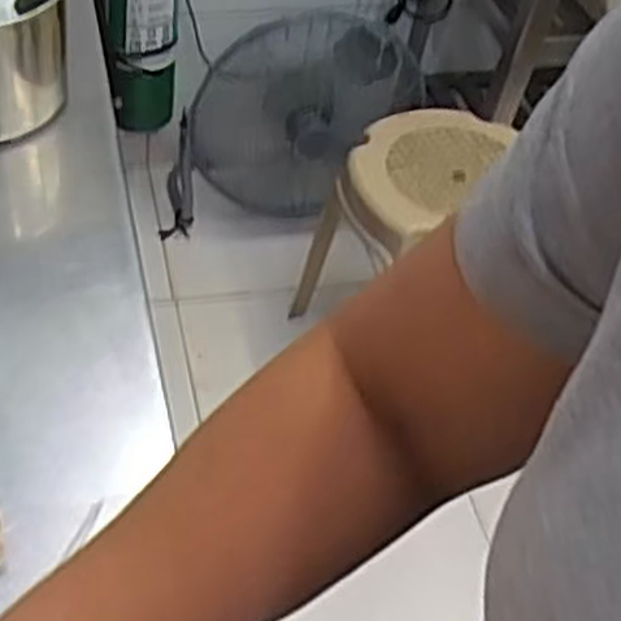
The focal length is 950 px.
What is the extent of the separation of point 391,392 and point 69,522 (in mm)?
246

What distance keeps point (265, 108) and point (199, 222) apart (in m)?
0.295

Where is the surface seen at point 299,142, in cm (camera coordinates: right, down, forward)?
(-2.3, -29.9, 168.0)

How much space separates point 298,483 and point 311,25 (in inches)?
53.75

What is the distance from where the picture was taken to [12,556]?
51.0cm

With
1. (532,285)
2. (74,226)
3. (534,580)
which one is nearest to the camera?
(534,580)

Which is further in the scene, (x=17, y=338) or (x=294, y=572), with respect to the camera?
(x=17, y=338)

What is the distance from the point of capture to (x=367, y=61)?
1.724 meters

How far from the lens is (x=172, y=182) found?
6.550 feet

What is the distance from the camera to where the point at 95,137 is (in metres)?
0.759

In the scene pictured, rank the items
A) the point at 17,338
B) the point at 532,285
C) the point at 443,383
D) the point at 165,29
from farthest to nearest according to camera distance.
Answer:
1. the point at 165,29
2. the point at 17,338
3. the point at 443,383
4. the point at 532,285

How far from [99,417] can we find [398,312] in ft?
0.913

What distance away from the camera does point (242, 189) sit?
198.5 centimetres

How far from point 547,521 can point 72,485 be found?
0.368 meters

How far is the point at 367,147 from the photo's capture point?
1424 millimetres

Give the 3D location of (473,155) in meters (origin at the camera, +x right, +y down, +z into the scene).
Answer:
(0.243, -0.240, 1.490)

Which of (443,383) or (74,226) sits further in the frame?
(74,226)

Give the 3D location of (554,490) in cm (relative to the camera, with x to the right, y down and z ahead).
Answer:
(5.6, 4.2, 24.0)

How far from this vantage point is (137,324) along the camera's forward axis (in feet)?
2.105

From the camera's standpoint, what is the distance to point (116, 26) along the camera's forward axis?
1.558 meters

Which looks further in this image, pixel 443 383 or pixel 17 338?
pixel 17 338

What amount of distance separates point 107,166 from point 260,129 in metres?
1.052

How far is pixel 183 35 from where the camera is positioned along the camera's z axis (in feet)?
5.375
